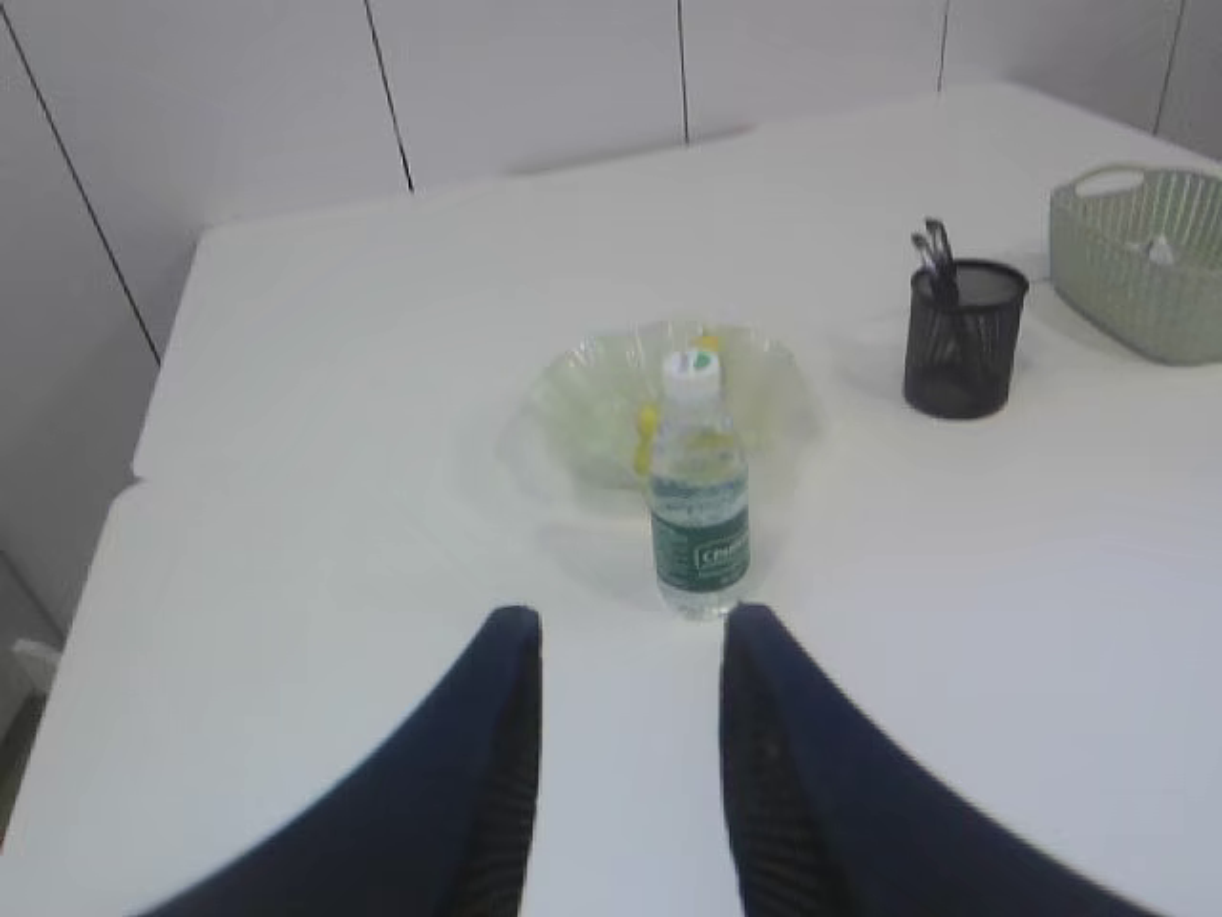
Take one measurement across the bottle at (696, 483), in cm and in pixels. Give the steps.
Physical size: about 5.0 cm
Endpoints: (651, 485), (746, 481)
Apparent size = sqrt((746 - 651)^2 + (485 - 481)^2) = 95 px
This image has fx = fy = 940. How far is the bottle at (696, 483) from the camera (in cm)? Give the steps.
Distance = focal length * physical size / apparent size = 940 * 5.0 / 95 = 49.5 cm
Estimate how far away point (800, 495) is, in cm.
62.6
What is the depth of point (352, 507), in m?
0.671
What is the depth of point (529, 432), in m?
0.721
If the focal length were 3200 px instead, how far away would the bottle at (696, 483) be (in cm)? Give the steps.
Distance = focal length * physical size / apparent size = 3200 * 5.0 / 95 = 168.4 cm
